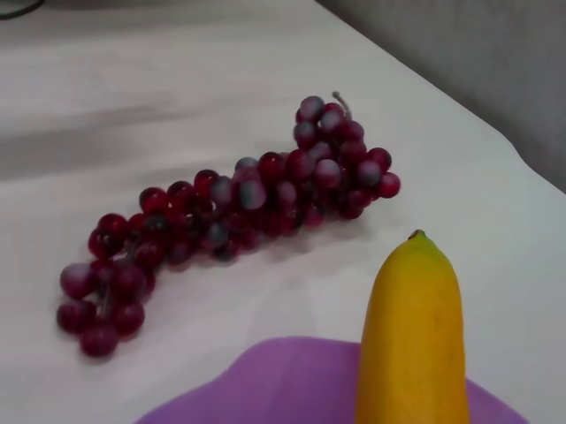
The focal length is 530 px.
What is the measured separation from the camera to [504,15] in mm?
556

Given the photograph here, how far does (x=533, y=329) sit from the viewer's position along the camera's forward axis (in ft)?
1.18

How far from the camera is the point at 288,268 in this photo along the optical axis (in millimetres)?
351

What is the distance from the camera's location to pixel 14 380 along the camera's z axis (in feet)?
0.86

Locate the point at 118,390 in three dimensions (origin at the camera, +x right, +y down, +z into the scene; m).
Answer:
(-0.084, 0.088, 0.267)

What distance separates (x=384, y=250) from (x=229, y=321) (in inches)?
5.25

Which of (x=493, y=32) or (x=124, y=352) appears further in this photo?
(x=493, y=32)

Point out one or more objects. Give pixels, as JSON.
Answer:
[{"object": "banana", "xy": [414, 340]}]

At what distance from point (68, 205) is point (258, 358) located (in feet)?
0.56

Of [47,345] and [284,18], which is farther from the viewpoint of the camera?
[284,18]

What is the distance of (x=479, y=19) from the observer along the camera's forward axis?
58.0 cm

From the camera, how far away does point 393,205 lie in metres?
0.43

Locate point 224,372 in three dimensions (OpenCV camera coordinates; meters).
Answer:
(-0.034, 0.084, 0.285)

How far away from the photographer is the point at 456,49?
0.61 m

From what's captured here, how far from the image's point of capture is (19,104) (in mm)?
441

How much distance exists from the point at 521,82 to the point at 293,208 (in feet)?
1.11

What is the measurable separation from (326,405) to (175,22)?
475mm

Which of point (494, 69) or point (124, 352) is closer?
point (124, 352)
